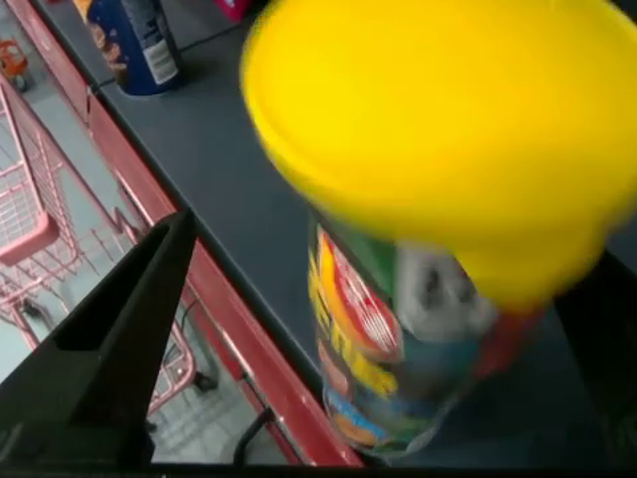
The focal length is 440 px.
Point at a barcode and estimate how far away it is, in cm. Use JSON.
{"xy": [159, 59], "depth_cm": 39.0}
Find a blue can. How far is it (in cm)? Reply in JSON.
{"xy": [126, 21], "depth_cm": 35.2}
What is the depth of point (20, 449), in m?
0.063
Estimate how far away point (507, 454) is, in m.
0.220
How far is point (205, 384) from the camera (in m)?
1.187
